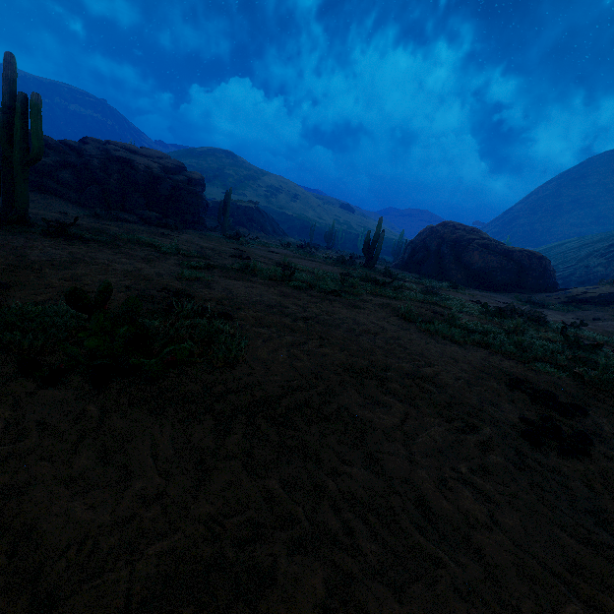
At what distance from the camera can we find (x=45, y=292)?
3718mm

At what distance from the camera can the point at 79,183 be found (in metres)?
17.5

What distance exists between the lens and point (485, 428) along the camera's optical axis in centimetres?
266

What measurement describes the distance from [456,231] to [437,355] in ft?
77.4

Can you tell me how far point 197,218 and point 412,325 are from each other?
19.5 metres

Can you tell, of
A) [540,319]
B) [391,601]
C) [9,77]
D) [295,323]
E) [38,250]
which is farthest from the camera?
[540,319]

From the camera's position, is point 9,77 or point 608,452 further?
point 9,77

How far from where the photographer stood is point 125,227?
12.5 meters

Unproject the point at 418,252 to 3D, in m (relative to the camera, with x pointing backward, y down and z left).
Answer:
(-26.17, -4.55, -9.26)

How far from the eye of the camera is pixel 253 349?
335cm

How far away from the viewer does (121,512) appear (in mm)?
1318

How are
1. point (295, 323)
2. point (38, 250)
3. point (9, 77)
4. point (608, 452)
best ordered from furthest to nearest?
point (9, 77) > point (38, 250) > point (295, 323) > point (608, 452)

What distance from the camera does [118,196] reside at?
17.4 m

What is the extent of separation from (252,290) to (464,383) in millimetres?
4086

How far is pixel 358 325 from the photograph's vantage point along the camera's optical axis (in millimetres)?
5407

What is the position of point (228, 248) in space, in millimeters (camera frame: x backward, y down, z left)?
(-13234, -2478, 3306)

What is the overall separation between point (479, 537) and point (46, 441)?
7.30 ft

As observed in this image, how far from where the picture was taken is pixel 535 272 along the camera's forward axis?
68.8 ft

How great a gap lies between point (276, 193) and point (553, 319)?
70.4m

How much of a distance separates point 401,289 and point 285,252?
799 centimetres

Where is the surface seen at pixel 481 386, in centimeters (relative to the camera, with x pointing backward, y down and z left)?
(-370, 92, -204)

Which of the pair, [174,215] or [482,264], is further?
[482,264]

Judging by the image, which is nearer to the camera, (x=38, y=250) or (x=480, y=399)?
(x=480, y=399)
